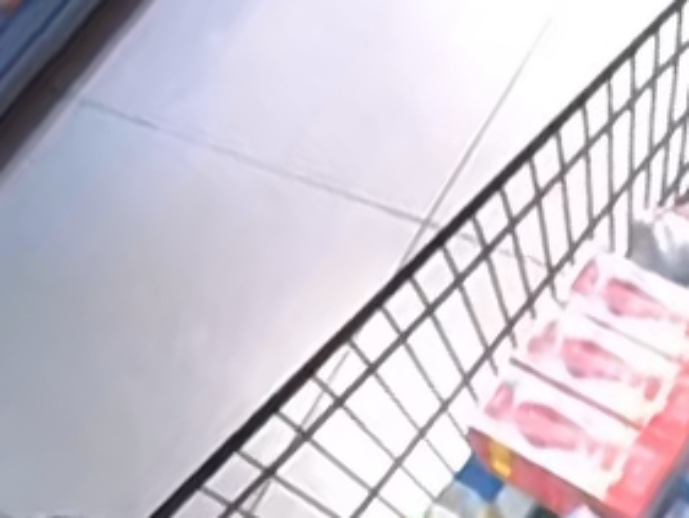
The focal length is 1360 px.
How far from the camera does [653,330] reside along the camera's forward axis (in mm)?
933

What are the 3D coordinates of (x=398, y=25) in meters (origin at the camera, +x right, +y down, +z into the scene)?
(0.081, -0.352, 2.068)

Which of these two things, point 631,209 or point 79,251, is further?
point 79,251

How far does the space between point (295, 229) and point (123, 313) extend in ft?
0.82

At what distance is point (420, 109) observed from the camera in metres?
2.07

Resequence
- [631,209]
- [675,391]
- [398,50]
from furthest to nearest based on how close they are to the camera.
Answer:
[398,50]
[631,209]
[675,391]

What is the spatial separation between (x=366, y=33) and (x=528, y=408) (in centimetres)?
124.5

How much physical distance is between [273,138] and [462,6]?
348 mm

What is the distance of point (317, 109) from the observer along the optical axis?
6.805ft

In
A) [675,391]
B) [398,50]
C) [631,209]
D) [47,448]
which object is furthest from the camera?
[398,50]

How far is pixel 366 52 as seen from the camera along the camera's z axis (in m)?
2.08

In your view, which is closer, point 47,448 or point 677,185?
point 677,185

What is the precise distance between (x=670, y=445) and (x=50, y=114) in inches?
54.73

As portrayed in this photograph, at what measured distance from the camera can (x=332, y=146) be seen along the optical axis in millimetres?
2074

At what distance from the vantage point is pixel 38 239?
182.9cm

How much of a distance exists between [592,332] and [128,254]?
978mm

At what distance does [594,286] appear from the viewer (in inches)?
37.81

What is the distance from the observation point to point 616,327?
0.94 meters

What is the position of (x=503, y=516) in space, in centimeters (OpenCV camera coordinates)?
(11.4, 18.4, 96.9)

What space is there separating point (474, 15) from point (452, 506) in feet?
3.99

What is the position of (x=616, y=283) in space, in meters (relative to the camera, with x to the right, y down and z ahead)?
(0.191, 0.017, 0.957)

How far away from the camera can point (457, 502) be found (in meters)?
0.98

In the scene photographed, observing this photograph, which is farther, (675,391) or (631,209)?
(631,209)
